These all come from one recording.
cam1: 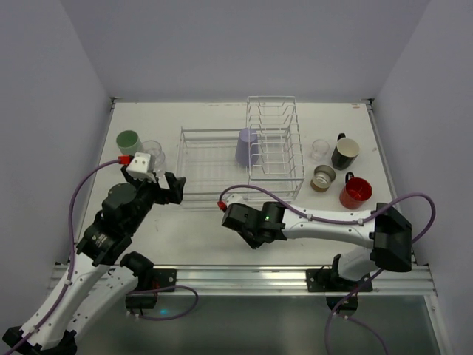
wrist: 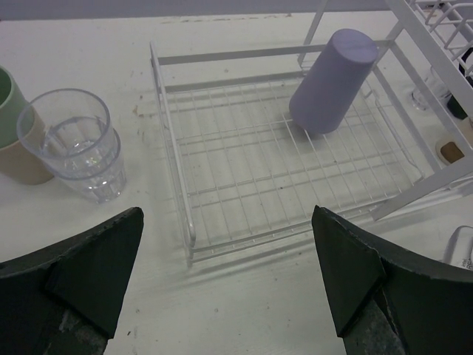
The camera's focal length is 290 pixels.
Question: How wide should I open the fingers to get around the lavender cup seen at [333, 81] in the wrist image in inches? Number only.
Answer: 2.8

